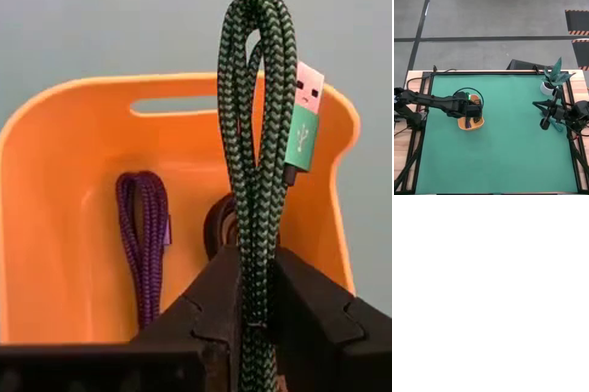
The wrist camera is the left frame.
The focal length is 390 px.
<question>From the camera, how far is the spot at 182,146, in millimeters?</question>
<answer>about 222 millimeters</answer>
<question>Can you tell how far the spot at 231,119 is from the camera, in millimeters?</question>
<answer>about 103 millimeters</answer>
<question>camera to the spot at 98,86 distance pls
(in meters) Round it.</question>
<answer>about 0.16 meters</answer>
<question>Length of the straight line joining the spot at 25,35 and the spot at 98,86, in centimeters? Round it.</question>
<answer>about 12 centimeters</answer>
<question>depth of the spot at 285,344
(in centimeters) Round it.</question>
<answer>about 9 centimeters</answer>
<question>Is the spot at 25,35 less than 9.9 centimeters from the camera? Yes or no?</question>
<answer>no</answer>
